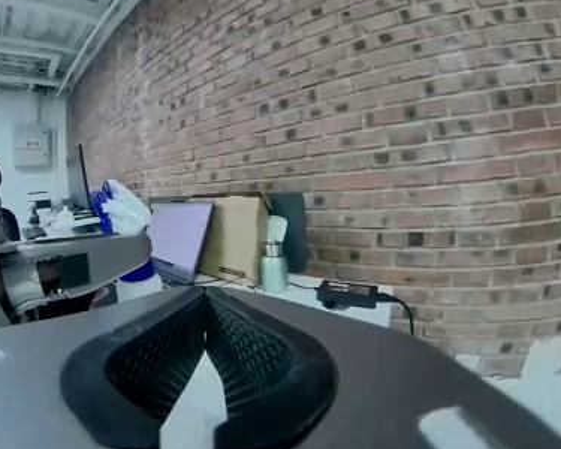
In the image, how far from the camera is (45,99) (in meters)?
1.415

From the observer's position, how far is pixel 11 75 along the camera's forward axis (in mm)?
866

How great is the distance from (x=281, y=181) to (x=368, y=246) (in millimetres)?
333

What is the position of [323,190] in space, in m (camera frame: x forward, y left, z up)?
(0.716, -0.135, 0.100)

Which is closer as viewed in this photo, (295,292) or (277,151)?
(295,292)

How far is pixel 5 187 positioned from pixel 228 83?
275.0 cm

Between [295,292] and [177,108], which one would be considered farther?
[177,108]

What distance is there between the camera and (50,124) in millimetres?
1544

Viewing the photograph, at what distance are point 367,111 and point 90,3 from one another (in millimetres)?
2156

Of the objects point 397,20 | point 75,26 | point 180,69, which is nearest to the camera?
point 397,20

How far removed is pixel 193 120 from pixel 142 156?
462 millimetres

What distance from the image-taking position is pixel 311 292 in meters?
0.606

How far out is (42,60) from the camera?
3.506 ft

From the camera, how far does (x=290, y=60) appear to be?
2.124 ft

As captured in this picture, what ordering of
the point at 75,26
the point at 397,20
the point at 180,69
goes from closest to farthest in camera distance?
the point at 397,20
the point at 180,69
the point at 75,26

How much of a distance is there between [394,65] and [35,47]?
2.800m

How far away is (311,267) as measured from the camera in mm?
777

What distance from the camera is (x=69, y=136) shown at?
1.662 metres

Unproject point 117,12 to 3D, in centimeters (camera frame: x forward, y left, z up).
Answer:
(84.9, 106.0, 147.0)

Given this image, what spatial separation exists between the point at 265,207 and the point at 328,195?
20.8 cm

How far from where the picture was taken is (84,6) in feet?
2.496

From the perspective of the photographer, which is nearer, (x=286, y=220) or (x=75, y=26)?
(x=286, y=220)

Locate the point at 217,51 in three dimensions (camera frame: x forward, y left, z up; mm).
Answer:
(739, 224, 713)
